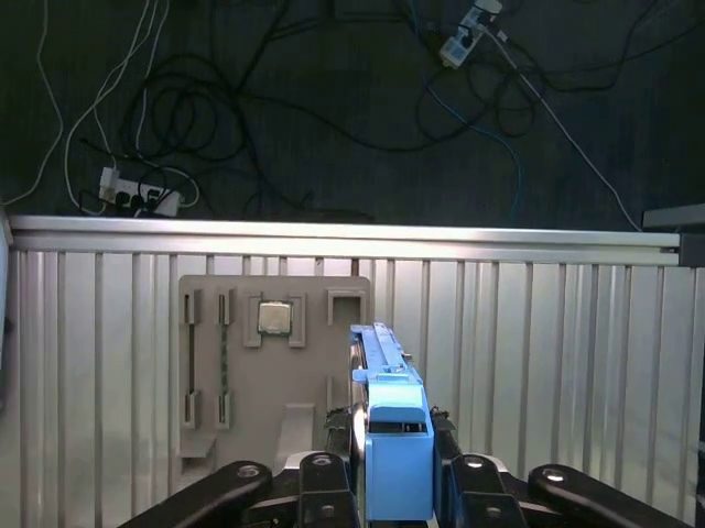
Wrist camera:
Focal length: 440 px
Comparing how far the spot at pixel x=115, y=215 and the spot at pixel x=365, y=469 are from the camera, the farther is the spot at pixel x=115, y=215.
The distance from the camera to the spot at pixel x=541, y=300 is 50.0 cm.
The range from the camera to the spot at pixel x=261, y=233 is 47.8 cm.
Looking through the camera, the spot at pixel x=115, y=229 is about 46.8 cm away.
